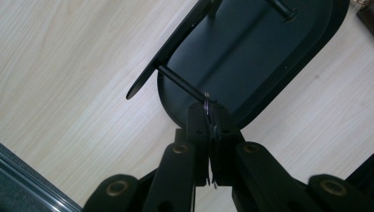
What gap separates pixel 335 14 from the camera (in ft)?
0.872

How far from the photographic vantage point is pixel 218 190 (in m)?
0.309

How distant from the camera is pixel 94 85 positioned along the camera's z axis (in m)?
0.289

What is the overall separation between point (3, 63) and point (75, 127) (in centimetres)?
14.0

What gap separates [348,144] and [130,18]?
380 mm

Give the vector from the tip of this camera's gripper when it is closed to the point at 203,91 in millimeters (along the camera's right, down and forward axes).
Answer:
(15, -30, 174)

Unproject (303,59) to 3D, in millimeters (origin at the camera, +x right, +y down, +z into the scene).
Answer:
(169, -69, 278)

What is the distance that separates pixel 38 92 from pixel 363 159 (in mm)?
511

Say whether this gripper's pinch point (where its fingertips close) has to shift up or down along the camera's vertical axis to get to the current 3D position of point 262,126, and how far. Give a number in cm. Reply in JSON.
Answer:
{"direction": "down", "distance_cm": 2.3}

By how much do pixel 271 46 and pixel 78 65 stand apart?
28.7cm

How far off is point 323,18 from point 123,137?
1.123ft

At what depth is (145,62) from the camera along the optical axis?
0.284 meters

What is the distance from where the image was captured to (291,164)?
300 mm

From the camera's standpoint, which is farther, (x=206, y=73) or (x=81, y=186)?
(x=81, y=186)

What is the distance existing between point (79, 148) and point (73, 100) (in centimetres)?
7.8

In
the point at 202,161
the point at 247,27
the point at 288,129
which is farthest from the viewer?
the point at 288,129

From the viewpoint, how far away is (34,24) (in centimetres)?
27.7

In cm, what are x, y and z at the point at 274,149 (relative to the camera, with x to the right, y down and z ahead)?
(13.7, 6.8, 29.8)

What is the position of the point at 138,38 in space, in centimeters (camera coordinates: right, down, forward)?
(-7.2, -9.9, 27.9)

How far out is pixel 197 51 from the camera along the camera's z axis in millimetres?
279

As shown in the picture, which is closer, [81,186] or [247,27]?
[247,27]

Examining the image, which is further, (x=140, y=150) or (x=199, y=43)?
(x=140, y=150)

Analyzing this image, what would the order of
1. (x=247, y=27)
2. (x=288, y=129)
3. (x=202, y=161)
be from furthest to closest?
(x=288, y=129) > (x=247, y=27) > (x=202, y=161)

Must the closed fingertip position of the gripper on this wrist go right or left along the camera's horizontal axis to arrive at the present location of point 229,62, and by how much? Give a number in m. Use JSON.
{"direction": "right", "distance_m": 0.053}

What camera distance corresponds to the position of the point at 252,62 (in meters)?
0.280

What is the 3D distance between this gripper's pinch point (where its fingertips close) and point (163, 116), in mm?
185

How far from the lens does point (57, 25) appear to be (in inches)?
10.91
